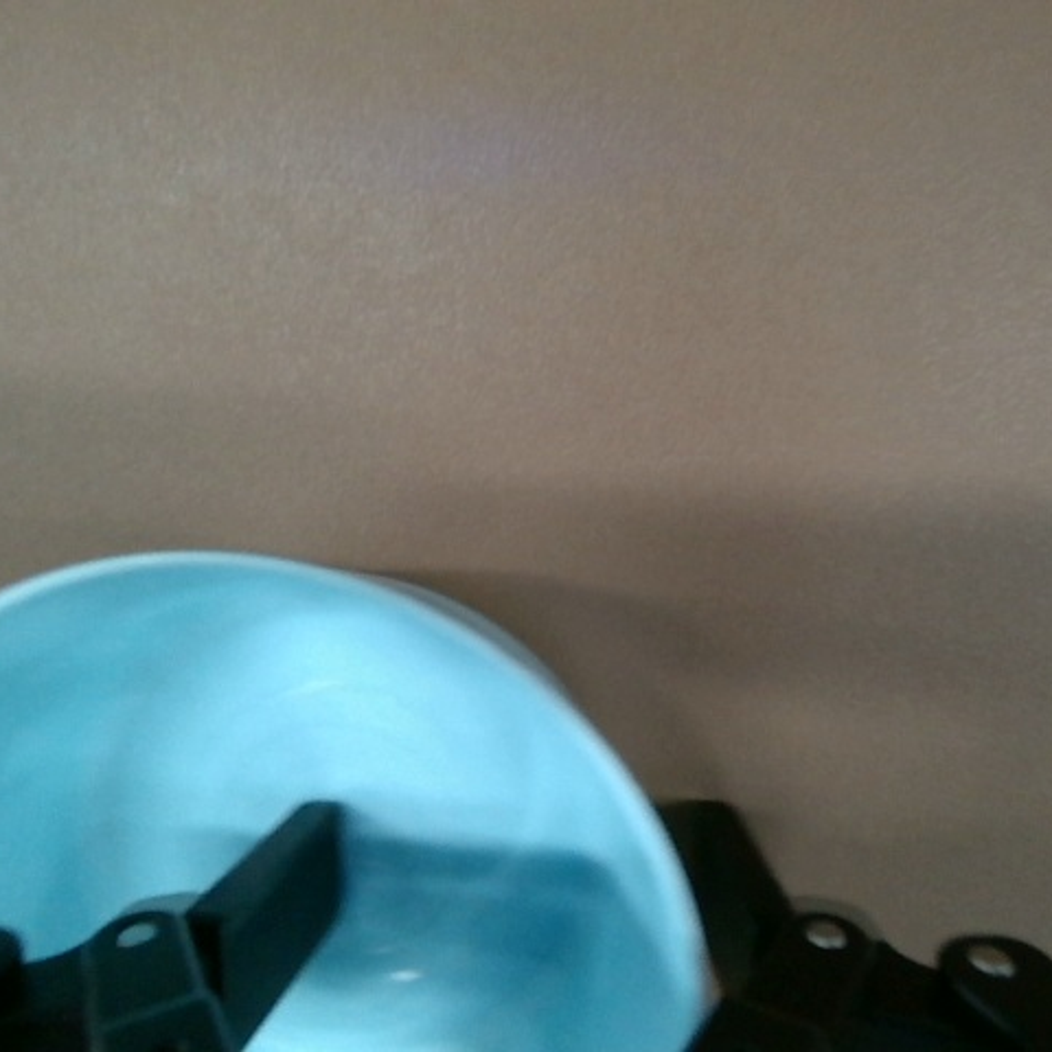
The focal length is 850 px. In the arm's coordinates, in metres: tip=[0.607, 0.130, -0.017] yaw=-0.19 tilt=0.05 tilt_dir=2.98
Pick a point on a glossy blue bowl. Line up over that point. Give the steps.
Glossy blue bowl: pixel (93, 739)
Spot straight below the gripper: (521, 838)
Error right in the image ≈ -0.068 m
Error up in the image ≈ 0.029 m
Image right, in the arm's axes = (cos(yaw), sin(yaw)) = (cos(-0.19), sin(-0.19)) = (0.982, -0.189)
Image up, in the arm's axes = (-sin(yaw), cos(yaw)) = (0.189, 0.982)
Move = error right × image right + error up × image up = -0.068 × (0.982, -0.189) + 0.029 × (0.189, 0.982) = (-0.061, 0.041) m
New position = tip + move = (0.607, 0.130) + (-0.061, 0.041) = (0.546, 0.171) m
Length of the move = √((-0.061)² + 0.041²) = 0.073 m
Lined up to begin with (within 0.02 m)? 0.073 ≥ 0.02, so no
